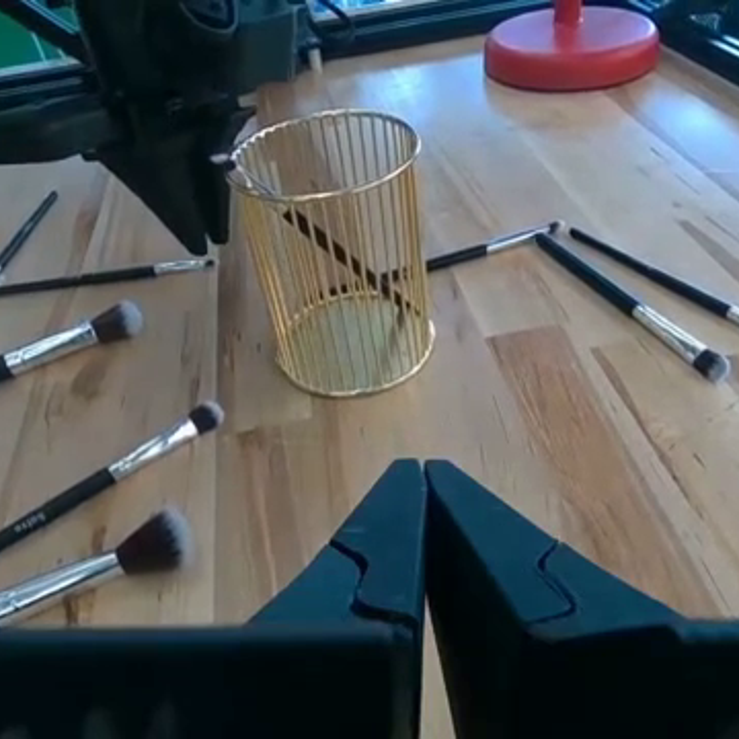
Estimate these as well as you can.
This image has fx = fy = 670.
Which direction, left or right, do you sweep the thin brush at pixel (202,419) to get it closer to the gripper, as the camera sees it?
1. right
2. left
1.
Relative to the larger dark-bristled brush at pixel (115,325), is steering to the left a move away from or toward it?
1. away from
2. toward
2.
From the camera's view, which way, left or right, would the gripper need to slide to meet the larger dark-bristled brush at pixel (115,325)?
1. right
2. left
2.
